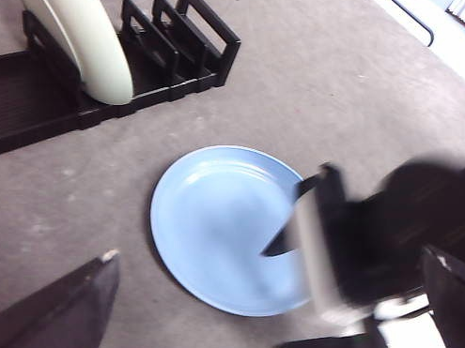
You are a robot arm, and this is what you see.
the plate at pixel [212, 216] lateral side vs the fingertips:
left
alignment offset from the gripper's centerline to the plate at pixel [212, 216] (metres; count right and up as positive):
[-0.06, -0.15]
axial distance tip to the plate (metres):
0.31
